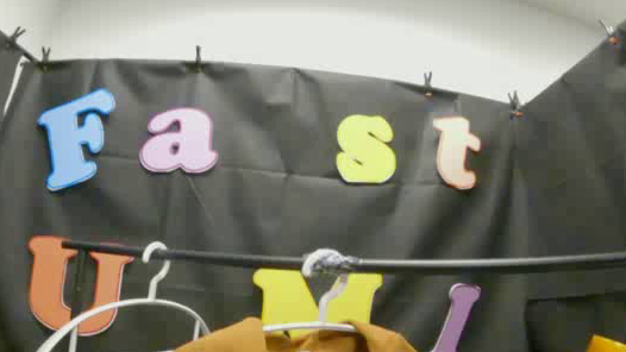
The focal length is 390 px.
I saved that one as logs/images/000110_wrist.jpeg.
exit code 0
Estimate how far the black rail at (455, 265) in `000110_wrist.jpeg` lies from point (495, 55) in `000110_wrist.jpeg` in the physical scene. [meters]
1.720
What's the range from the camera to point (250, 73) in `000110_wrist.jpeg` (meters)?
1.060
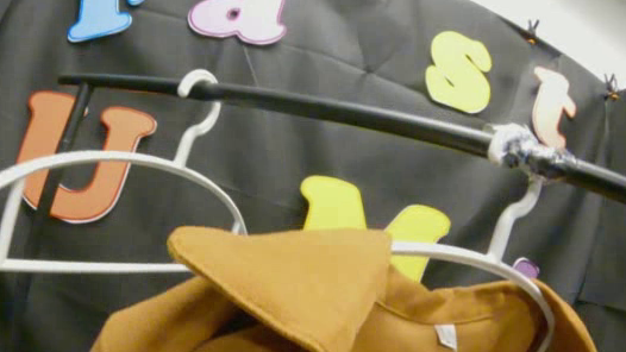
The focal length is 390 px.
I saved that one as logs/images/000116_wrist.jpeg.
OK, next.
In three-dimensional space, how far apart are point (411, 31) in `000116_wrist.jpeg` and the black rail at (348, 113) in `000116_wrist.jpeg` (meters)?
0.665
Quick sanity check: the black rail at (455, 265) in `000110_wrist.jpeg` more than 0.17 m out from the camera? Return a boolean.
True
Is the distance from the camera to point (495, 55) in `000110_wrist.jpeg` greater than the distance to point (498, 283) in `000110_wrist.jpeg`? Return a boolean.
True
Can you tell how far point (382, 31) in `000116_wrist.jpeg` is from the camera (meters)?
0.765
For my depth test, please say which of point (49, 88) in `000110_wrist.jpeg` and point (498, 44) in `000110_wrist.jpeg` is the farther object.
point (498, 44) in `000110_wrist.jpeg`
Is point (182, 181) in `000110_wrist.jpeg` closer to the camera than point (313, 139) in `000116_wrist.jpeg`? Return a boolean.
False
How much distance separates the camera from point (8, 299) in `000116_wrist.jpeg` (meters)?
0.562
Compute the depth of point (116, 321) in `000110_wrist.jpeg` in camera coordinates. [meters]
0.730
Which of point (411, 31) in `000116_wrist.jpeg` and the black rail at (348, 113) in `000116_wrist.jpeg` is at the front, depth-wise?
black rail at (348, 113) in `000116_wrist.jpeg`
